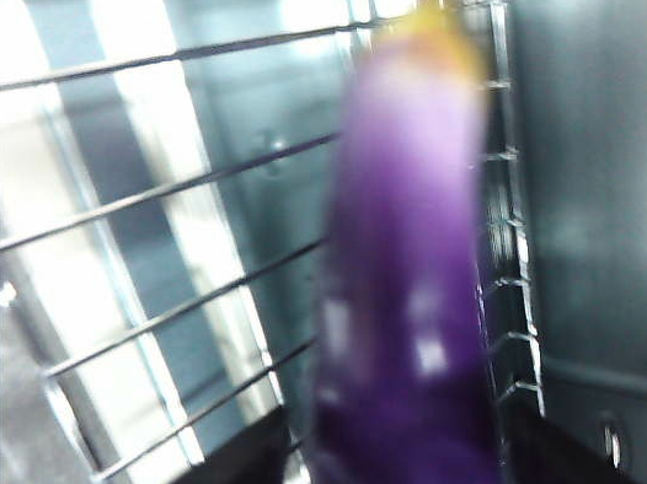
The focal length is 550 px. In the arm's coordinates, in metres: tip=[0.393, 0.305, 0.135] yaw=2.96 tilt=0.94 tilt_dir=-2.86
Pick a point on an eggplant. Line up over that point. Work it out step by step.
Eggplant: pixel (407, 365)
Going straight down, the gripper lands at: (402, 421)
Error right in the picture ≈ -0.010 m
Error up in the picture ≈ 0.013 m
Picture right, in the arm's axes = (cos(yaw), sin(yaw)) = (cos(2.96), sin(2.96)) = (-0.984, 0.181)
Picture up, in the arm's axes = (-sin(yaw), cos(yaw)) = (-0.181, -0.984)
Move = error right · picture right + error up · picture up = -0.010 · (-0.984, 0.181) + 0.013 · (-0.181, -0.984) = (0.007, -0.015) m
New position = tip + move = (0.393, 0.305) + (0.007, -0.015) = (0.400, 0.290) m
Distance to move = √(0.007² + (-0.015)²) = 0.017 m
Lined up already (within 0.02 m)? 0.017 < 0.02, so yes
